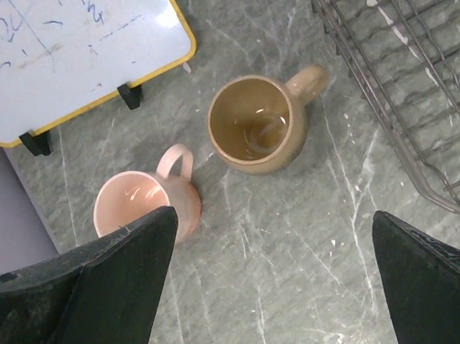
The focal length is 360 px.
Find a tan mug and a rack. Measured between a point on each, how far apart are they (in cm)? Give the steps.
Tan mug: at (257, 118), depth ≈ 41.4 cm
Rack: at (457, 61), depth ≈ 38.7 cm
Offset across the image ≈ 22.8 cm
Depth offset = 41.4 − 38.7 = 2.7 cm
Straight-line distance = √(offset across the image² + depth offset²) = √(22.8² + 2.7²) = 23.0 cm
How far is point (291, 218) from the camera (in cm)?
41.6
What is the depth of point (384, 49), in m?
0.40
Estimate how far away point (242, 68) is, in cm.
43.2
